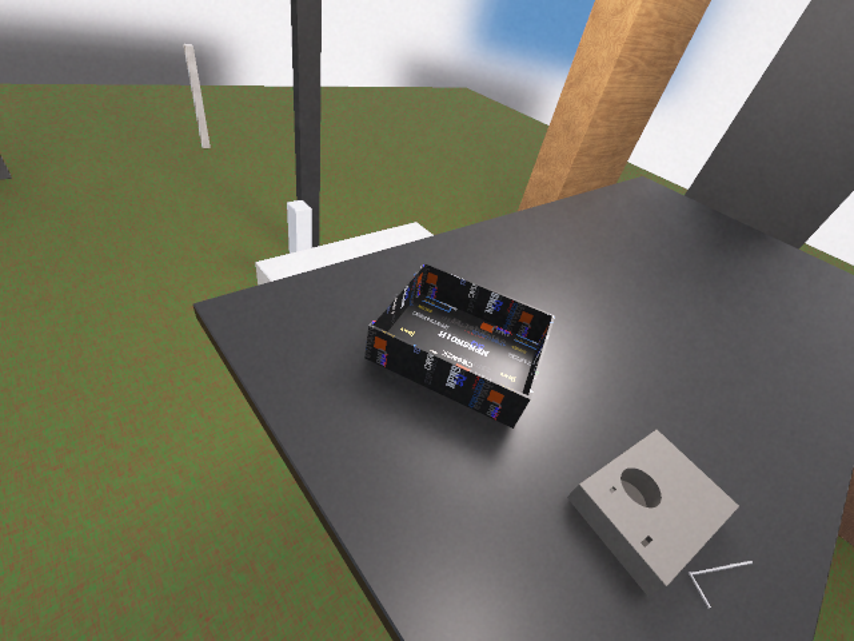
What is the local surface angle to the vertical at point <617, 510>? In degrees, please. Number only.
90
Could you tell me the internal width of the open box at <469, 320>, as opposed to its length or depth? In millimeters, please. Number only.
168
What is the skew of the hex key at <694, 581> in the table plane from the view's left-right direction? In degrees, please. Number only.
11
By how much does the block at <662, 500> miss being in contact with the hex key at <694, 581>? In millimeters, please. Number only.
10
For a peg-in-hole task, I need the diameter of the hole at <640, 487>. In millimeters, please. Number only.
44
